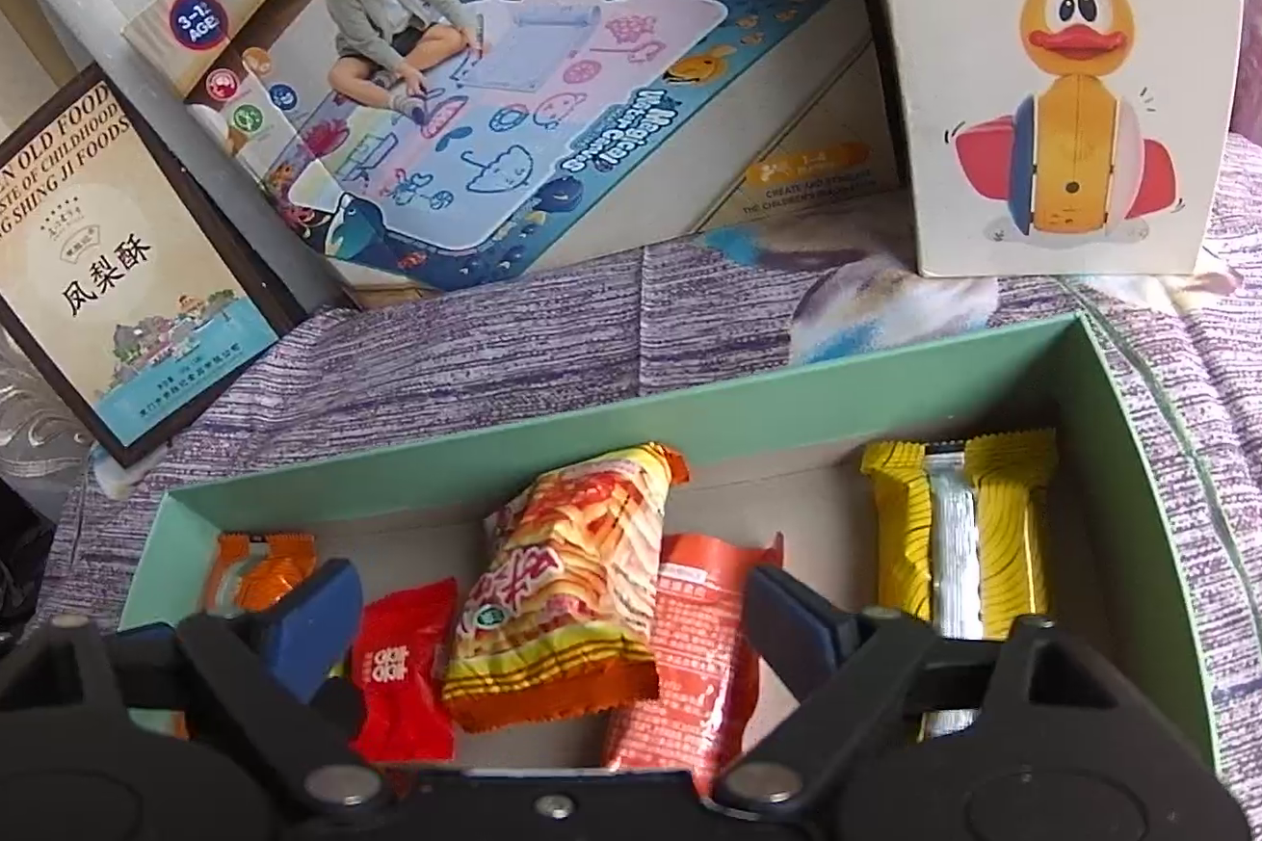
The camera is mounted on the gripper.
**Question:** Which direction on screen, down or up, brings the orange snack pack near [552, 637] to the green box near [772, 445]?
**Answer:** Up.

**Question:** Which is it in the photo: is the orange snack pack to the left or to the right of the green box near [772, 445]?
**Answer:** Left.

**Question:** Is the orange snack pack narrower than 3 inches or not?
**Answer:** Yes.

